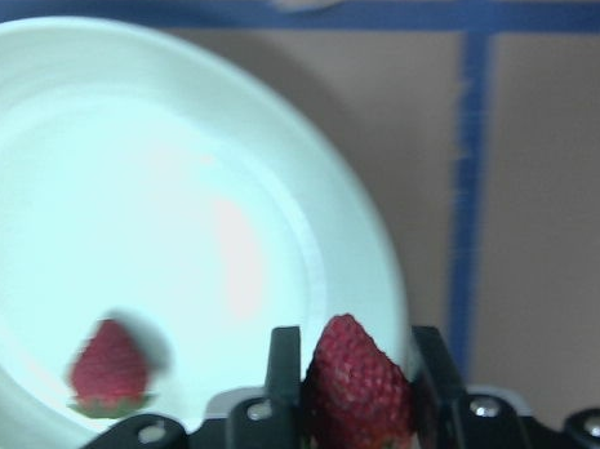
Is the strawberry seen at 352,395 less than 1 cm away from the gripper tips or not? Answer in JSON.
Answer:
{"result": false}
